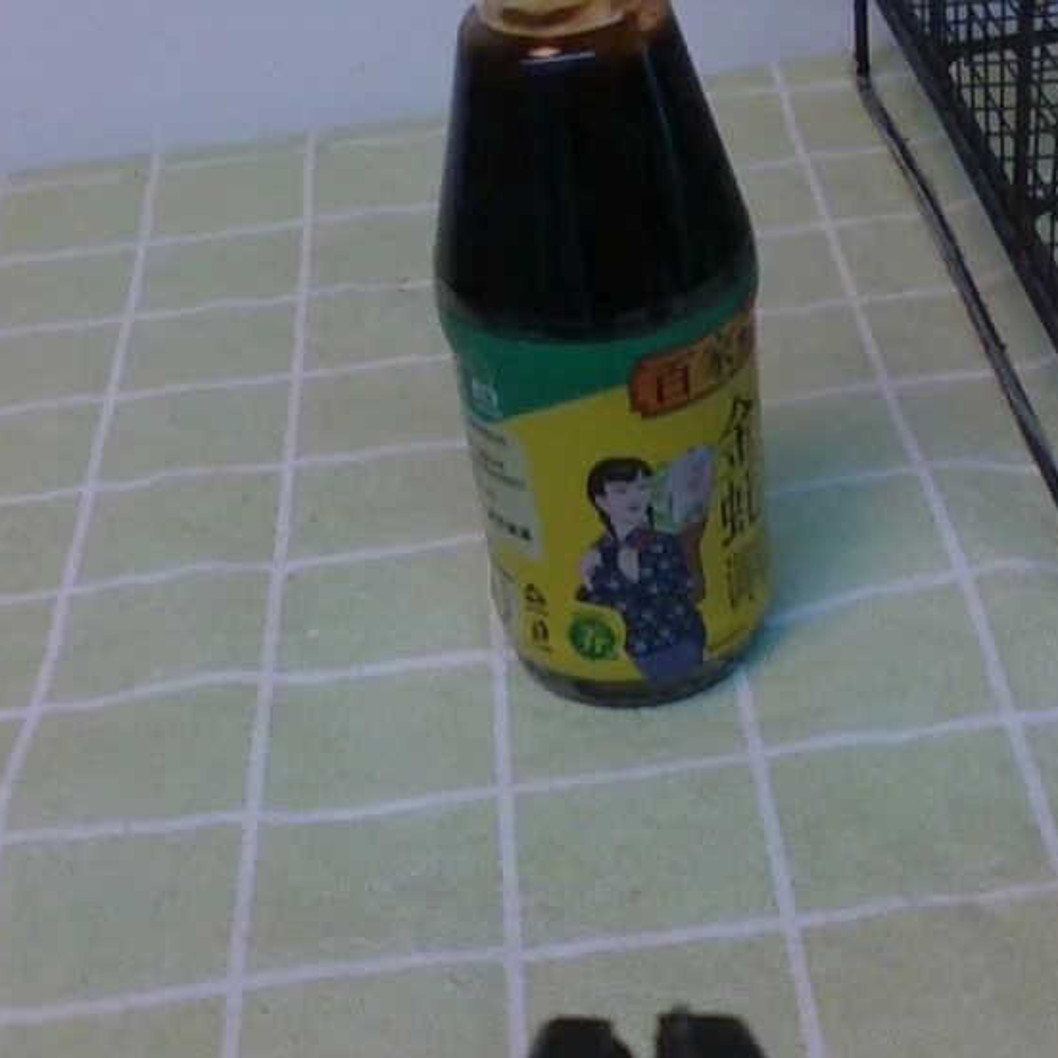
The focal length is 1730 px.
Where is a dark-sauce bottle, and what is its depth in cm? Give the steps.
Position in the image: (603, 365)
Edges: (451, 358), (755, 346)
Size in the image = sqrt((755 - 451)**2 + (358 - 346)**2) = 304 px
Real size ~ 5.1 cm
Distance from the camera = focal length * real size / size in the image = 1730 * 5.1 / 304 = 29.0 cm
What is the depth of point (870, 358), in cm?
41.8
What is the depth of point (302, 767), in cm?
33.3
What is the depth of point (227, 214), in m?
0.504
